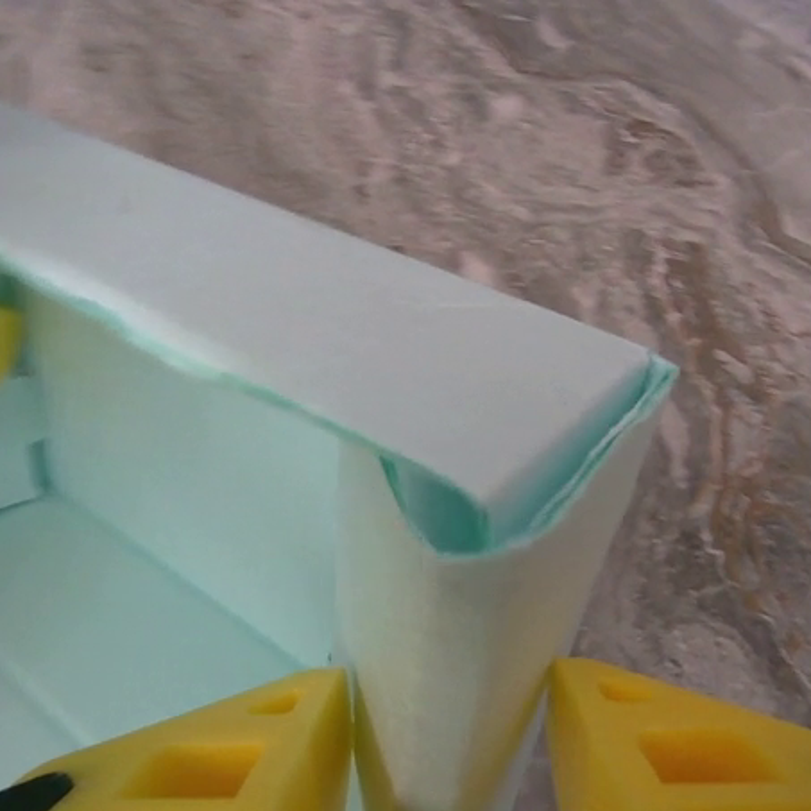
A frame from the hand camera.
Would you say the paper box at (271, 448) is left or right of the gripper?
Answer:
left
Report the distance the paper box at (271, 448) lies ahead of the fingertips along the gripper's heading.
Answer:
57 mm
